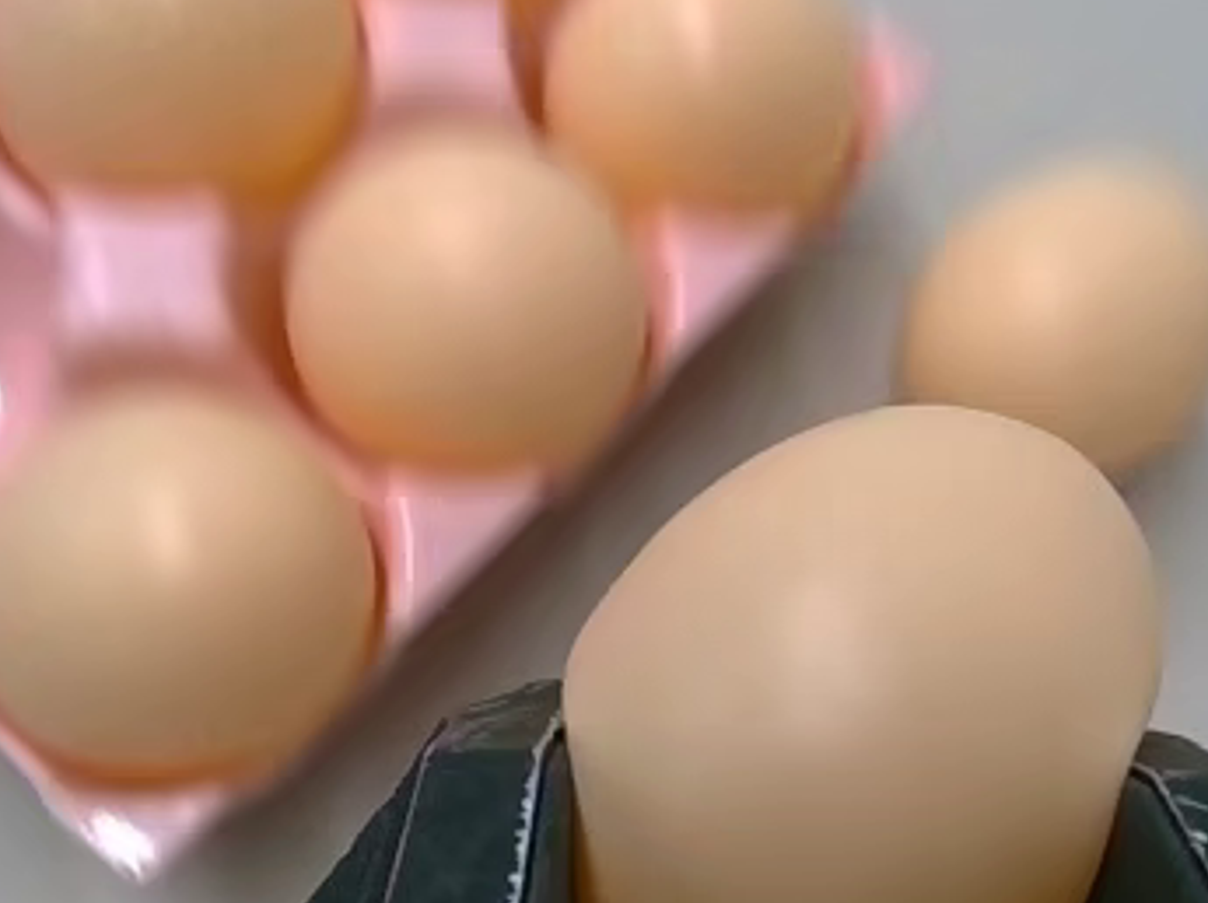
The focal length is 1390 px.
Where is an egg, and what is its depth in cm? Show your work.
Position in the image: (866, 684)
Edge pixels: (568, 740), (1136, 740)
Size in the image = 1136 - 568 = 568 px
True size: about 3.5 cm
Depth = focal length * true size / size in the image = 1390 * 3.5 / 568 = 8.6 cm
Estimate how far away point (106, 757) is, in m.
0.133
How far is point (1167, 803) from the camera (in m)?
0.081
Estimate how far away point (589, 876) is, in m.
0.086
